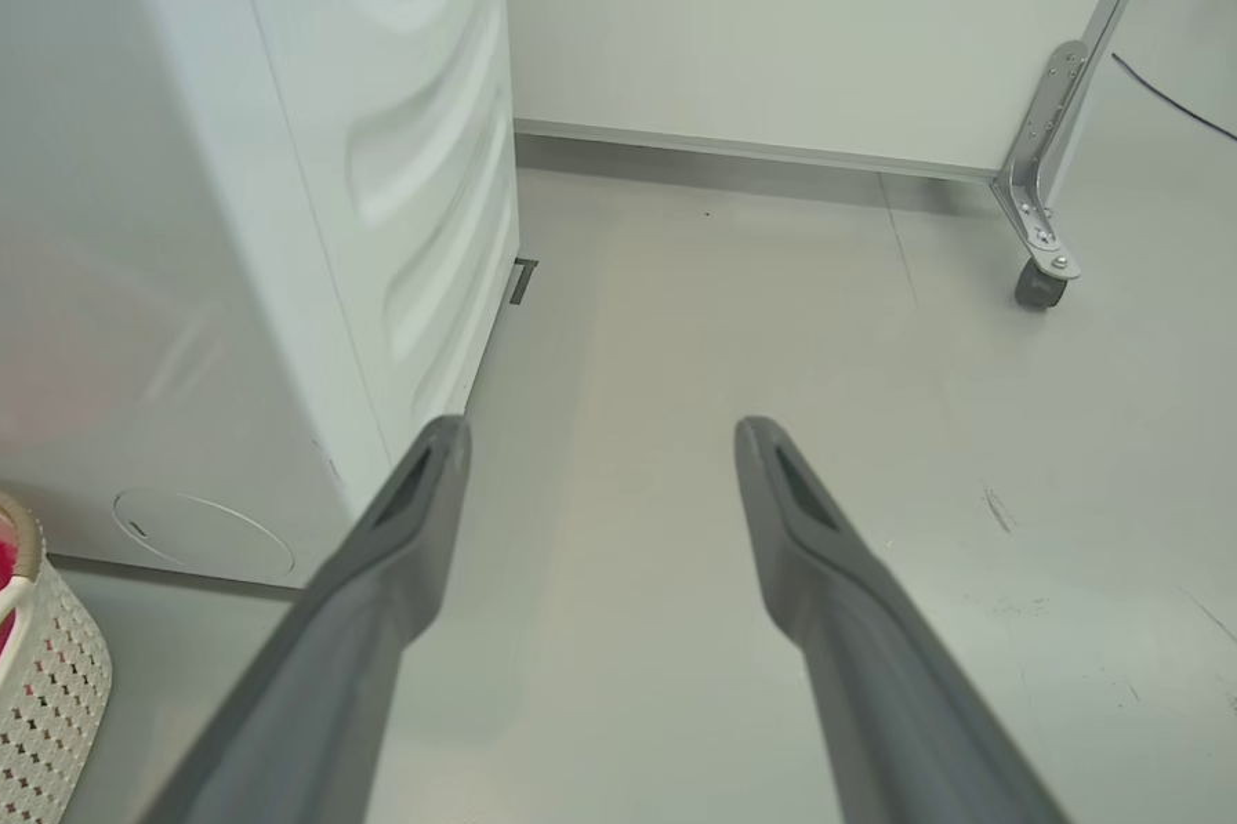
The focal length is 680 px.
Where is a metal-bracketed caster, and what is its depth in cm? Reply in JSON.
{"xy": [1049, 269], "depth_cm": 70.5}
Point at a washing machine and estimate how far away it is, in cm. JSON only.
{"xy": [105, 211], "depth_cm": 25.2}
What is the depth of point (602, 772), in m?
0.421
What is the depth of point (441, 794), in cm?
41.3
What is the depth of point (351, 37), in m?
0.324
